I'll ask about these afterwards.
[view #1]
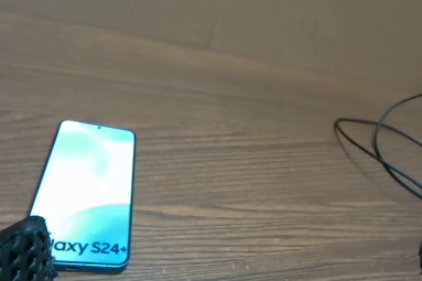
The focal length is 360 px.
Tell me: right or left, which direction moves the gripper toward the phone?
left
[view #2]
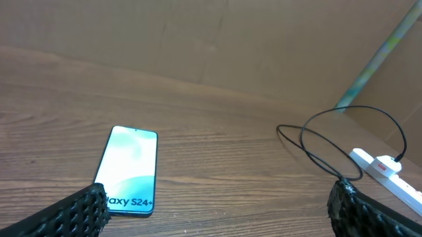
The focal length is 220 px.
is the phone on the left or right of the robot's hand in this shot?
left
